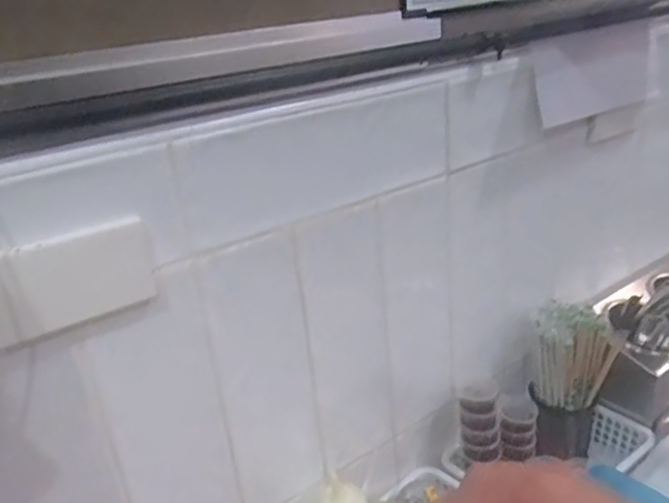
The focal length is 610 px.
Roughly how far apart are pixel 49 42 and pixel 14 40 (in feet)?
0.08

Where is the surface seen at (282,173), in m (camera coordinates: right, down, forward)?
(-0.047, -0.071, 0.562)

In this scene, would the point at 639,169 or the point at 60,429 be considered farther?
the point at 639,169

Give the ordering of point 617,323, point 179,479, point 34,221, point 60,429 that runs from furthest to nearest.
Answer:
point 617,323 > point 179,479 > point 60,429 > point 34,221

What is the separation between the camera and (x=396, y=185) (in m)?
0.65

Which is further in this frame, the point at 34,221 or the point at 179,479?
the point at 179,479

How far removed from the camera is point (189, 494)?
1.953 ft

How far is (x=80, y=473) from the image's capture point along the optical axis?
515 mm

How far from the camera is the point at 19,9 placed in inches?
17.34

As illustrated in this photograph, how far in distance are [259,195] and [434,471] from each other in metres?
0.45

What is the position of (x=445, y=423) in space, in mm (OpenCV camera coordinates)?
(145, 226, 808)

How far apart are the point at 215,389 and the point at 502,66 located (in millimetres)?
463

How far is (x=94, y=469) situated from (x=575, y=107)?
2.221 feet

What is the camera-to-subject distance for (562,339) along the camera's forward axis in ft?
2.53

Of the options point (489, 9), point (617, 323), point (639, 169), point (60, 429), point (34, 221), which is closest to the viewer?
point (34, 221)

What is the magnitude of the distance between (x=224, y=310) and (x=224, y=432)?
0.425 ft

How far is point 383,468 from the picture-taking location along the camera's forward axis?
75.7cm

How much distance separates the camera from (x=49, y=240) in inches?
17.68

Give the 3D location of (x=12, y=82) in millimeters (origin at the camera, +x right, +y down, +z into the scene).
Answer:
(-221, -116, 422)

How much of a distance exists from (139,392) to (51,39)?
29.4cm

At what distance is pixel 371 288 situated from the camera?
66.6 cm

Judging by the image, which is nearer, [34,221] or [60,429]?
[34,221]

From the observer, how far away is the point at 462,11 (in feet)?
2.10
